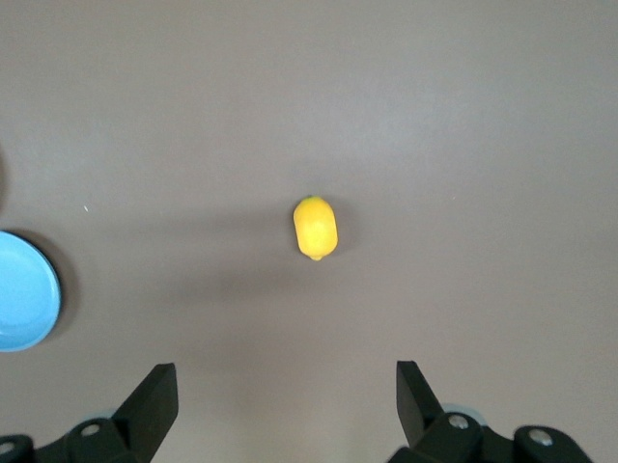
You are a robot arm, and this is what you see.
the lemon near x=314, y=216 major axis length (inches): 3.3
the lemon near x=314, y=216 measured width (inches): 2.1
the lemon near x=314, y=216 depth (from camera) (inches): 19.3
